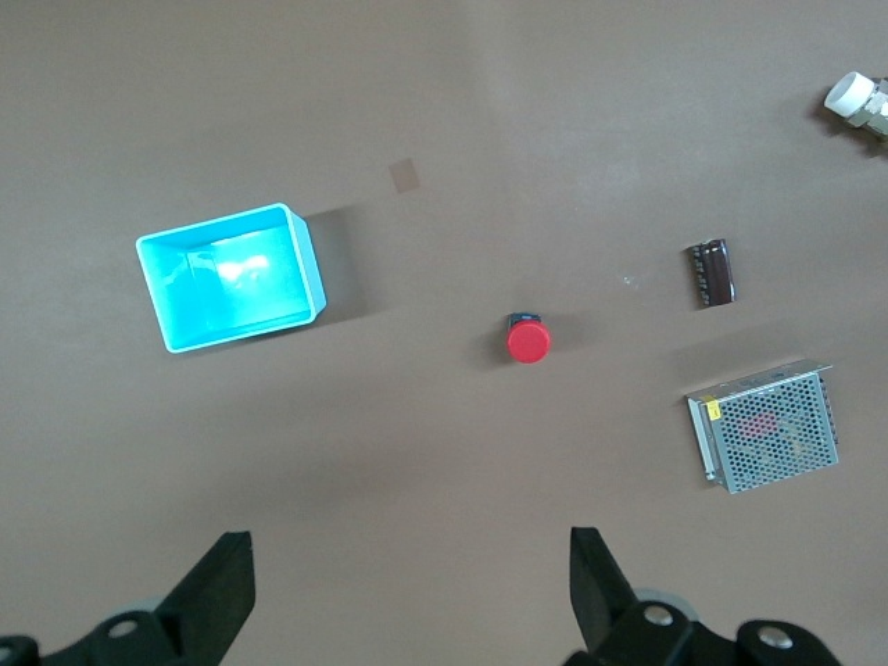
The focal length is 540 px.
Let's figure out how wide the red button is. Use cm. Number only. 3.8
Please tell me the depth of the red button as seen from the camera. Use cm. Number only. 47.4
